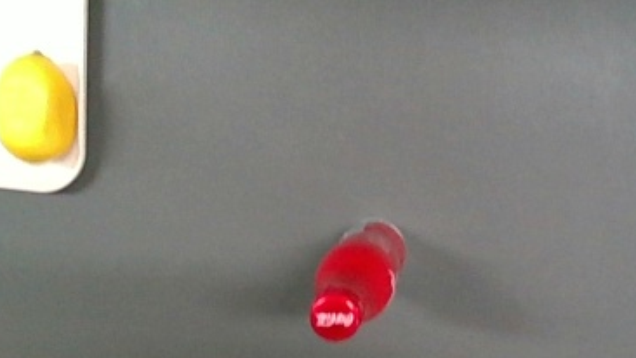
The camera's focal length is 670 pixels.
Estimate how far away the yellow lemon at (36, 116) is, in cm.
50.7
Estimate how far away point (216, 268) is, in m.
0.557
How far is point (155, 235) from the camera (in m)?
0.553
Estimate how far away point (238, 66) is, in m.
0.527
